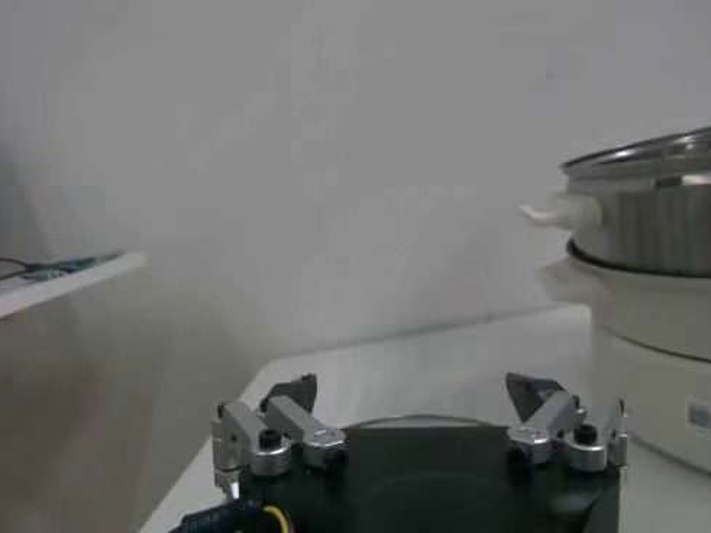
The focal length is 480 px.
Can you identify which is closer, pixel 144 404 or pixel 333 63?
pixel 333 63

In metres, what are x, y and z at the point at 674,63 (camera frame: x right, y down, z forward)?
(0.415, -0.265, 0.588)

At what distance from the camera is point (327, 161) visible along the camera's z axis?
0.685m

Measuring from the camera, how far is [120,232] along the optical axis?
75.4cm

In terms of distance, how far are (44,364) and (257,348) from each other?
0.372 meters

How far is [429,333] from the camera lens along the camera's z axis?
69.4 centimetres

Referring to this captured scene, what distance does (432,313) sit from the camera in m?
0.710

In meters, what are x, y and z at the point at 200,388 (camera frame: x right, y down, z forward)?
(-0.252, 0.200, 0.792)

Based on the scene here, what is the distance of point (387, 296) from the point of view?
2.341 ft

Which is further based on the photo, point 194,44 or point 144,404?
point 144,404

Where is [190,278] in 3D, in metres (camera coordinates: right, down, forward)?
(-0.254, 0.019, 0.753)

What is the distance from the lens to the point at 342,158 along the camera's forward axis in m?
0.681

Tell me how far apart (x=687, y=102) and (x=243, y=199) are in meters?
0.624

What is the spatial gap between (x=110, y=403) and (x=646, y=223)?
2.755 ft

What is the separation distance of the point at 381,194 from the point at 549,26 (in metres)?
0.311

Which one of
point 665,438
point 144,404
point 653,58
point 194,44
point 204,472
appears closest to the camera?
point 665,438

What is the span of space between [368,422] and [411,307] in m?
0.251

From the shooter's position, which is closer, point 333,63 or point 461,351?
point 461,351

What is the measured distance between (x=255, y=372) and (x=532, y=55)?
2.022 feet

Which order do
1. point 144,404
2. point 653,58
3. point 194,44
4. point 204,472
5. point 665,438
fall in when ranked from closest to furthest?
point 665,438
point 204,472
point 653,58
point 194,44
point 144,404

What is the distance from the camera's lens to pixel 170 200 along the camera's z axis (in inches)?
28.84

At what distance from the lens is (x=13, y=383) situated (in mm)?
842

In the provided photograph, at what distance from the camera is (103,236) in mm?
760
